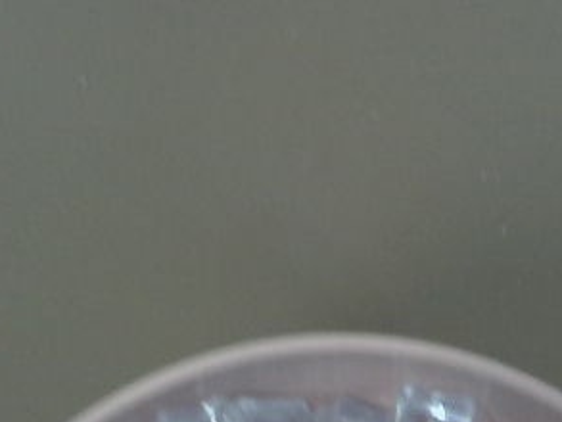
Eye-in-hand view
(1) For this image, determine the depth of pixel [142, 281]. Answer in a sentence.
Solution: I'd say 0.289 m.
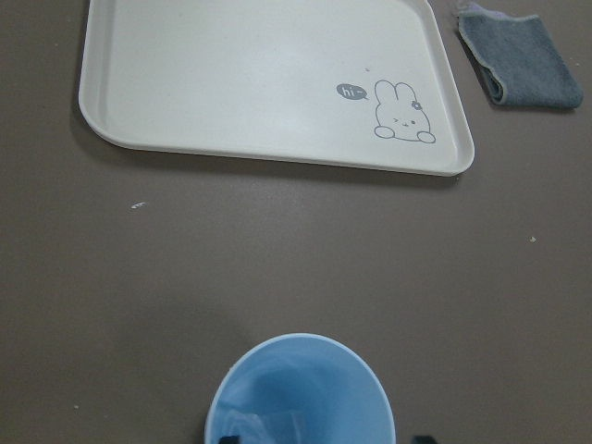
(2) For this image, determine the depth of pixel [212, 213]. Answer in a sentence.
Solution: I'd say 0.278 m.
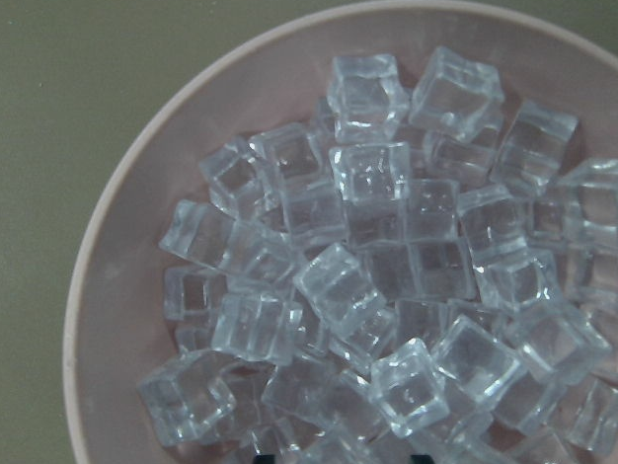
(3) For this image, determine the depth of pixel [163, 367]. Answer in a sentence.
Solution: I'd say 0.155 m.
